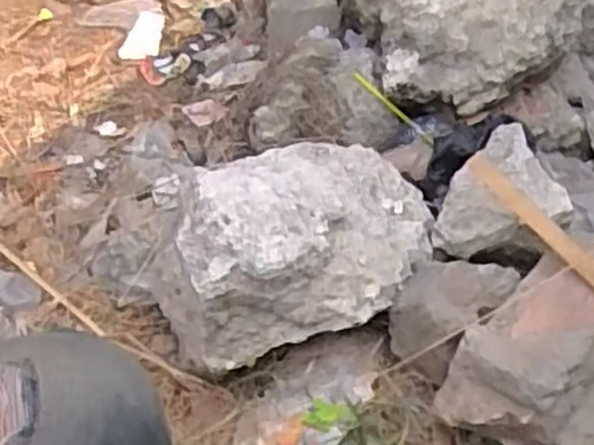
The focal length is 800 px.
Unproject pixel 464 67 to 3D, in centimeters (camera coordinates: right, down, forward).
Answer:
(24.3, -22.5, 116.3)

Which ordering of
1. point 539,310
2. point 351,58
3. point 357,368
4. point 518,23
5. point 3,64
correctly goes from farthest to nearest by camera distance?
point 3,64 > point 351,58 > point 518,23 > point 357,368 > point 539,310

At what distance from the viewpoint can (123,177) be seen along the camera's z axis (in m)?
1.220

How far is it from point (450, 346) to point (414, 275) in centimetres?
9.4

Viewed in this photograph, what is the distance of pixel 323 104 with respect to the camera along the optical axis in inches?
47.10

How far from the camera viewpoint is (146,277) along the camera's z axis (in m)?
1.032

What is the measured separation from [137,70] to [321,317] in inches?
27.99

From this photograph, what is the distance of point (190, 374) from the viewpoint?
0.975 meters

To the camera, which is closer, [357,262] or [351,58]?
[357,262]

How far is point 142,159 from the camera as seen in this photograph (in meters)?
1.252

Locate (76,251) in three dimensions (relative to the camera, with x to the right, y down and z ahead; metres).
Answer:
(-0.305, 0.040, 1.107)

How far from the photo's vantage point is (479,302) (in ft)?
3.040

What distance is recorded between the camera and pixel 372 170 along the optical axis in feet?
3.512

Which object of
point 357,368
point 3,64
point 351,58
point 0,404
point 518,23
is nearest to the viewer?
point 0,404

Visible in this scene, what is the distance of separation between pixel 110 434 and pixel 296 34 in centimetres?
114.8

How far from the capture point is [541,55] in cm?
114.3

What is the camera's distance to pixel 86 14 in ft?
5.118

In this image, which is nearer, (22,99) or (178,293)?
(178,293)

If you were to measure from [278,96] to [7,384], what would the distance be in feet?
2.920

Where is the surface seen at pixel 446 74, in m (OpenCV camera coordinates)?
(0.218, -0.218, 1.175)

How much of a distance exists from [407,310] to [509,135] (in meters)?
0.319

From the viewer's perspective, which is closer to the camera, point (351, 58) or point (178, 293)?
point (178, 293)

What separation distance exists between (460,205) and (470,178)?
41mm
